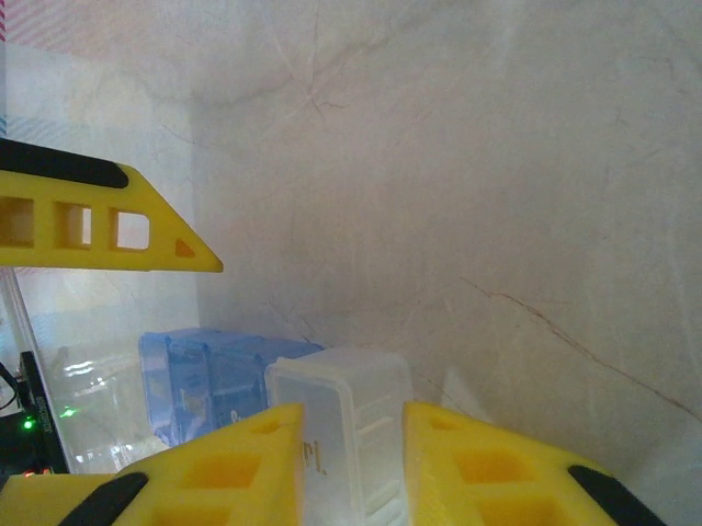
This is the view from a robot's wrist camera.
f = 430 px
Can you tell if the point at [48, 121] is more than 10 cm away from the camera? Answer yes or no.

yes

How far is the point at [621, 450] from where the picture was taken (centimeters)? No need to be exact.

7 cm

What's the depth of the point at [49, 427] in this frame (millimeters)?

418 mm

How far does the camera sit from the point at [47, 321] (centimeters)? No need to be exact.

41 cm

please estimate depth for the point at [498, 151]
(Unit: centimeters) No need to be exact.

8 cm

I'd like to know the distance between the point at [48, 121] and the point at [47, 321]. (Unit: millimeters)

191 mm

